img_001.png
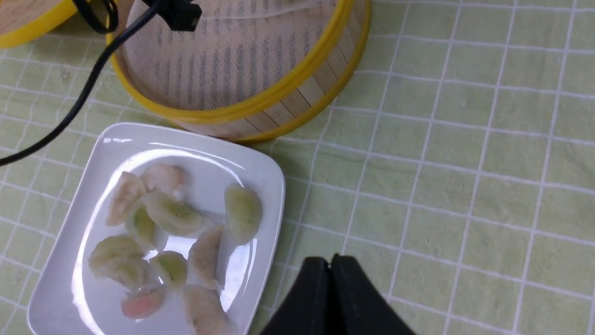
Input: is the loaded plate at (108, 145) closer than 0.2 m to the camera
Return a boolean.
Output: false
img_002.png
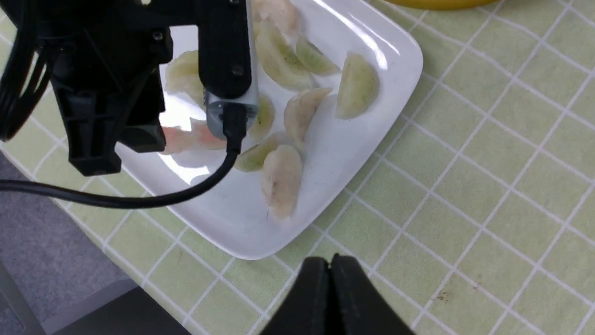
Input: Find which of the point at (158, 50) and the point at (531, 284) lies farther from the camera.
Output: the point at (531, 284)
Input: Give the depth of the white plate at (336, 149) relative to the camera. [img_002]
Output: 0.379 m
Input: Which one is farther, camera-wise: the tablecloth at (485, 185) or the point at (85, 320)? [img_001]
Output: the point at (85, 320)
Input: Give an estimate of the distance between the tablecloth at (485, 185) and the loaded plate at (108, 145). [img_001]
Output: 0.381 m
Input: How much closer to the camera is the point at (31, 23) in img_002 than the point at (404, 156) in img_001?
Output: 0.224 m
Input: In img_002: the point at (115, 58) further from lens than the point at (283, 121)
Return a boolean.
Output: false
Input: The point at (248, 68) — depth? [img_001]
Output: 0.457 m
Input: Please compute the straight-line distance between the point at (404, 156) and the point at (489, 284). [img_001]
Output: 0.127 m
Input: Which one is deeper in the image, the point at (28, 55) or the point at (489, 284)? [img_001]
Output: the point at (28, 55)
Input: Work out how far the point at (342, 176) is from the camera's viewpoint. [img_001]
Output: 0.417 m
